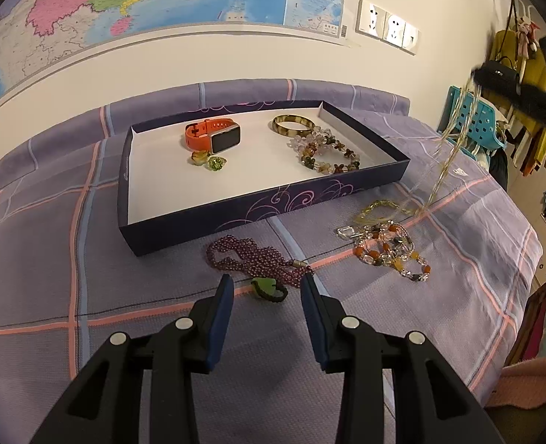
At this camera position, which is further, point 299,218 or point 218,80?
point 218,80

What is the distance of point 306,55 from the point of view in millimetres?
358

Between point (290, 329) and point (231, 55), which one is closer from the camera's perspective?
point (290, 329)

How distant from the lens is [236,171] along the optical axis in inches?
8.71

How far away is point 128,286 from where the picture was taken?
0.13 metres

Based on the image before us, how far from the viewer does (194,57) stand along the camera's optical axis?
0.937 feet

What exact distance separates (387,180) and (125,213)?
0.846 feet

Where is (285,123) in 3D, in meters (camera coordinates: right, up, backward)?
(0.019, 0.144, -0.312)

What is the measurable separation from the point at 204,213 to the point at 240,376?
0.10 m

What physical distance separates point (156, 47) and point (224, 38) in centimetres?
11.4

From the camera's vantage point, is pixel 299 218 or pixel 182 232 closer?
pixel 182 232

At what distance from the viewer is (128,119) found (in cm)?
28.3

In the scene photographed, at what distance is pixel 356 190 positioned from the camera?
21.7 cm

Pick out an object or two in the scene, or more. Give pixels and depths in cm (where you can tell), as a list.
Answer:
- bed (43,242)
- tray (264,209): 17.4 cm

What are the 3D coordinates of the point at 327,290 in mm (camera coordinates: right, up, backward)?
(37, -46, -145)

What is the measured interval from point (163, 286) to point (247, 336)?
0.208ft

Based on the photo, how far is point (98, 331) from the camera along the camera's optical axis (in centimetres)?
10.0

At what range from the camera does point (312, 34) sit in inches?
12.82
